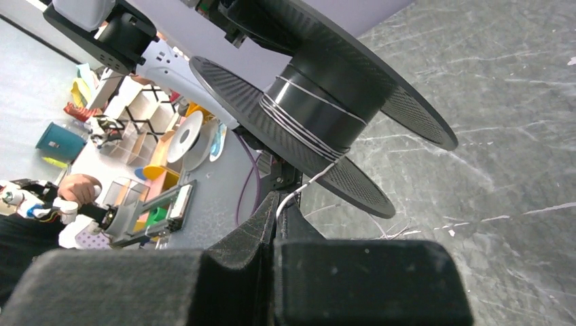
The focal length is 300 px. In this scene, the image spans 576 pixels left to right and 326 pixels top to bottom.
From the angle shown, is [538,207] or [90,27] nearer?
[538,207]

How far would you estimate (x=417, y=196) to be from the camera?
414mm

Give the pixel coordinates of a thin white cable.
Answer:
[300, 129]

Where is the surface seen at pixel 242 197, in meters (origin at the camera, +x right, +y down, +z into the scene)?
(-0.123, 0.086, 0.709)

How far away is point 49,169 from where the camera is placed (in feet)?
8.00

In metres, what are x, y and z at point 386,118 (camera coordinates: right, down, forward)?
(0.165, -0.077, 0.523)

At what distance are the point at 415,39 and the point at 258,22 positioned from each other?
451mm

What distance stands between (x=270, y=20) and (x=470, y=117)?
1.091 ft

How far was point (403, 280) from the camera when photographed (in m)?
0.03

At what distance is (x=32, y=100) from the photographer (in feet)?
8.30

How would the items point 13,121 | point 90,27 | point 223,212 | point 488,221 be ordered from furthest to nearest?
point 13,121, point 223,212, point 90,27, point 488,221

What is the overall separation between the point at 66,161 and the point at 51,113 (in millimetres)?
508

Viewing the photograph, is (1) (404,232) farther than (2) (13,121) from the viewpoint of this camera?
No

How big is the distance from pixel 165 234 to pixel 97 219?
1.119 feet

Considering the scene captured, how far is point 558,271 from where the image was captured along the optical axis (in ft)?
0.92

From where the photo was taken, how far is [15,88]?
8.105 ft

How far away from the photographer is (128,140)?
2.68m

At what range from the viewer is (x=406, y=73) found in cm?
54.5
